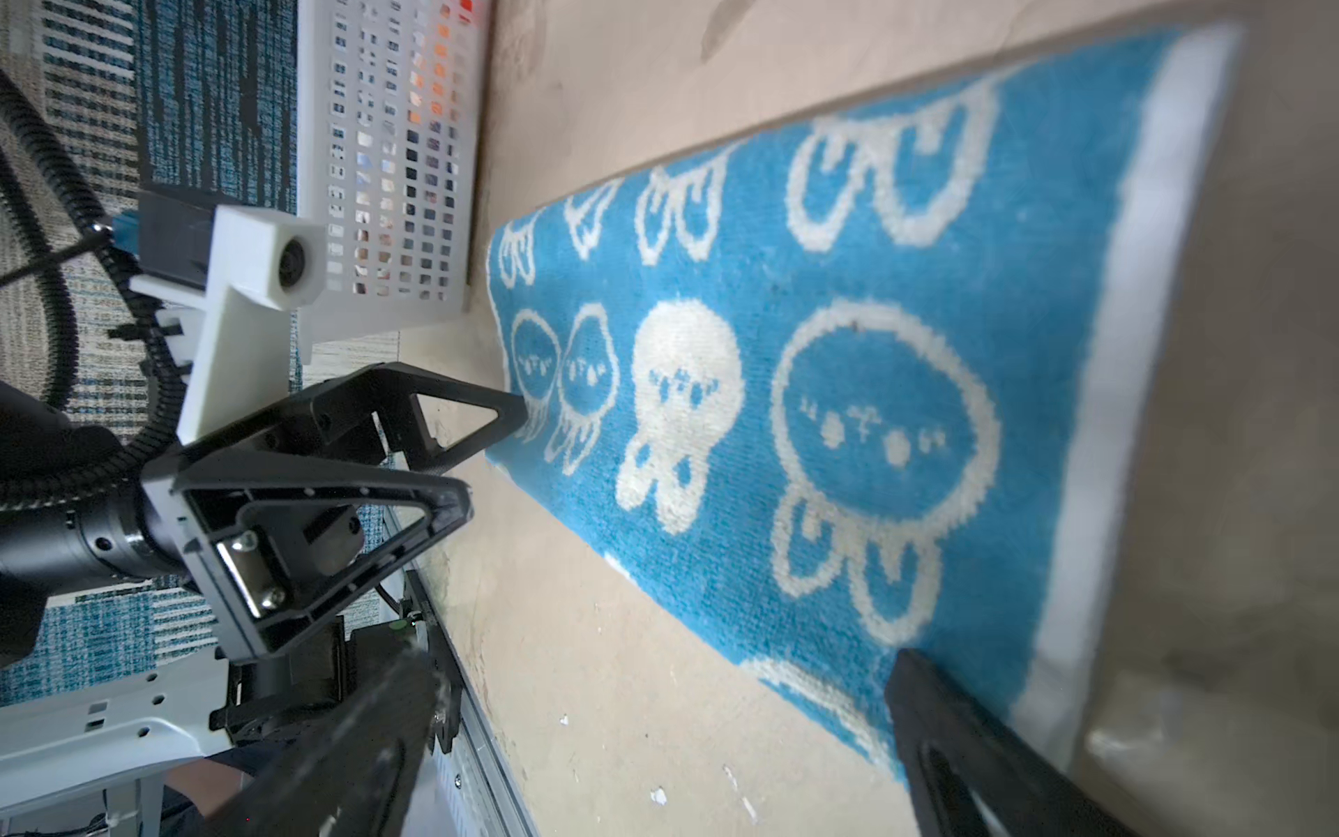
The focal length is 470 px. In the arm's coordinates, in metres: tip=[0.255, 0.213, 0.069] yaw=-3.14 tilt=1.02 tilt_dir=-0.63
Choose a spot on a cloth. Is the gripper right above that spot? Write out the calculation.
Cloth: at (830, 329)
Going straight down, the gripper lands at: (788, 630)
Offset right in the picture ≈ 0.016 m
Offset up in the picture ≈ 0.069 m
Picture right, in the arm's axes = (cos(yaw), sin(yaw)) = (cos(-3.14), sin(-3.14)) = (-1.000, -0.002)
Picture up, in the arm's axes = (-sin(yaw), cos(yaw)) = (0.002, -1.000)
Move = offset right × picture right + offset up × picture up = 0.016 × (-1.000, -0.002) + 0.069 × (0.002, -1.000) = (-0.016, -0.069) m
Target = tip + move = (0.255, 0.213) + (-0.016, -0.069) = (0.239, 0.144) m
Distance to move = √((-0.016)² + (-0.069)²) = 0.071 m
Lined up (within 0.02 m)? 0.071 ≥ 0.02, so no
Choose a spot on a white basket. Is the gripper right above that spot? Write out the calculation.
White basket: at (392, 65)
Going straight down, the gripper lands at: (788, 630)
Offset right in the picture ≈ -0.238 m
Offset up in the picture ≈ 0.259 m
Picture right, in the arm's axes = (cos(yaw), sin(yaw)) = (cos(-3.14), sin(-3.14)) = (-1.000, -0.002)
Picture up, in the arm's axes = (-sin(yaw), cos(yaw)) = (0.002, -1.000)
Move = offset right × picture right + offset up × picture up = -0.238 × (-1.000, -0.002) + 0.259 × (0.002, -1.000) = (0.239, -0.259) m
Target = tip + move = (0.255, 0.213) + (0.239, -0.259) = (0.494, -0.046) m
Distance to move = √(0.239² + (-0.259)²) = 0.352 m
Lined up (within 0.02 m)? 0.352 ≥ 0.02, so no
